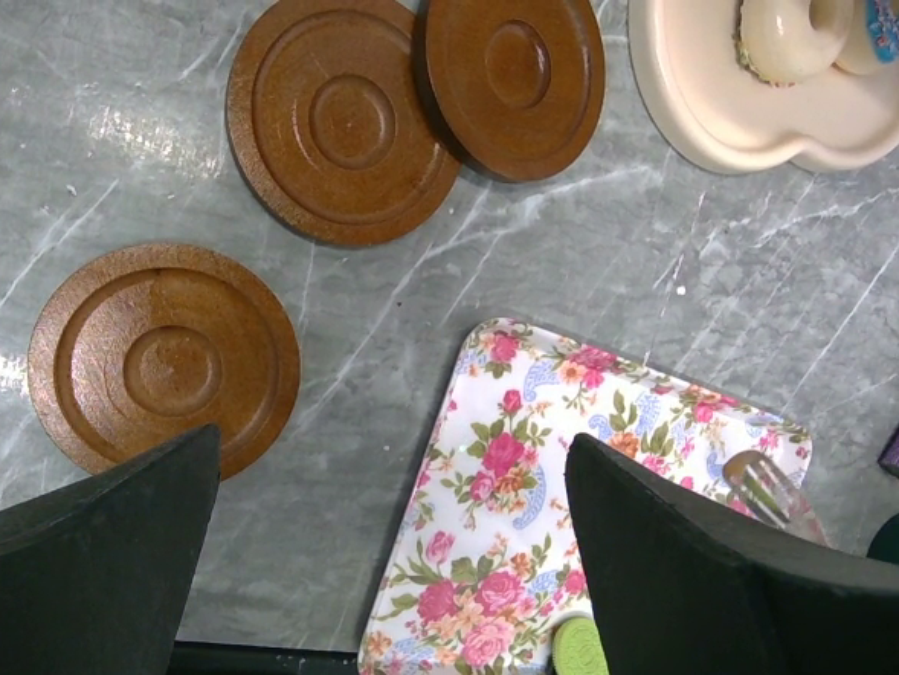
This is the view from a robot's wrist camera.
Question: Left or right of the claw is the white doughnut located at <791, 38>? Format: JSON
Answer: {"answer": "right"}

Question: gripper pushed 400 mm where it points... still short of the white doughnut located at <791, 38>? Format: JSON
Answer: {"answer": false}

